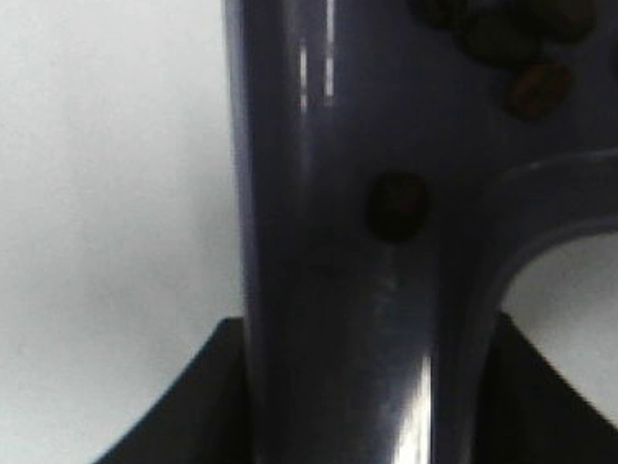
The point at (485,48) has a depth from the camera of 11.7 cm.
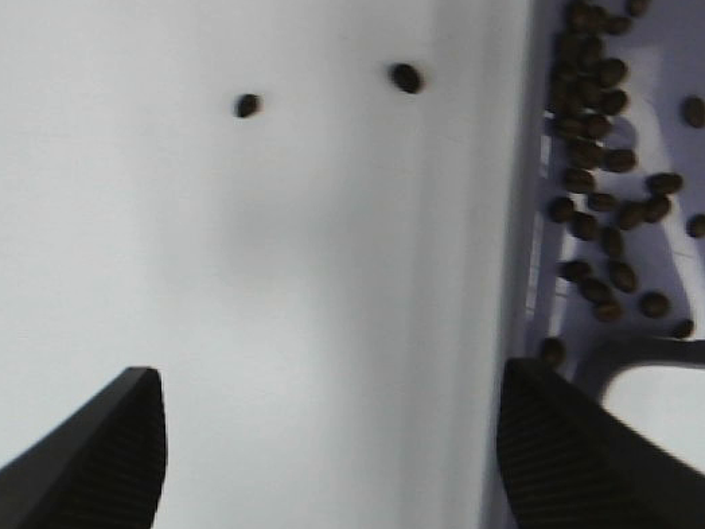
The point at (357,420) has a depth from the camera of 31.2 cm.
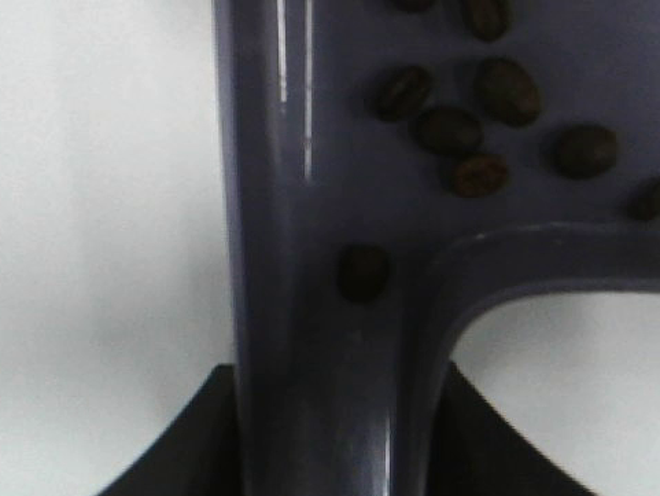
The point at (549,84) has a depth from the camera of 12.1 cm.
